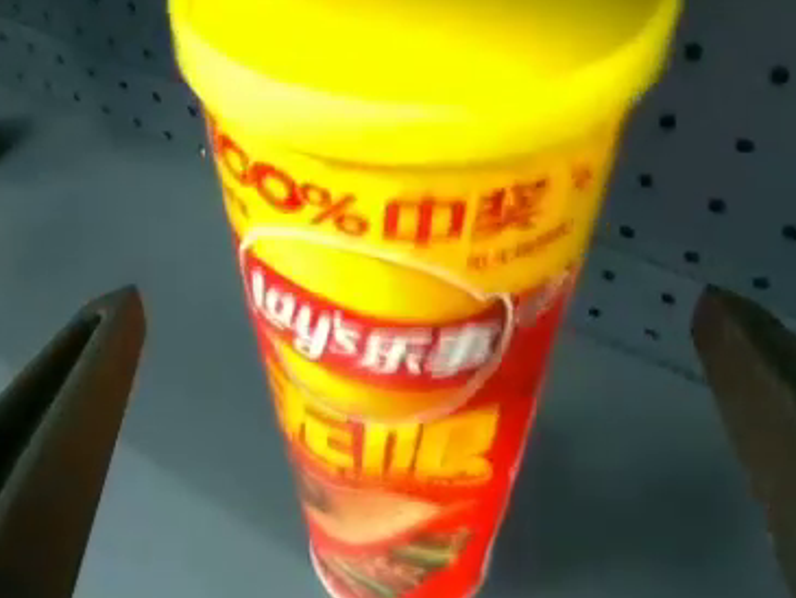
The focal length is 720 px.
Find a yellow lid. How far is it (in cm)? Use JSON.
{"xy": [393, 53], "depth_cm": 8.5}
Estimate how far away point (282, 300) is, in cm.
11.7
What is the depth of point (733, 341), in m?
0.112
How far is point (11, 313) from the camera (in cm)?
34.1
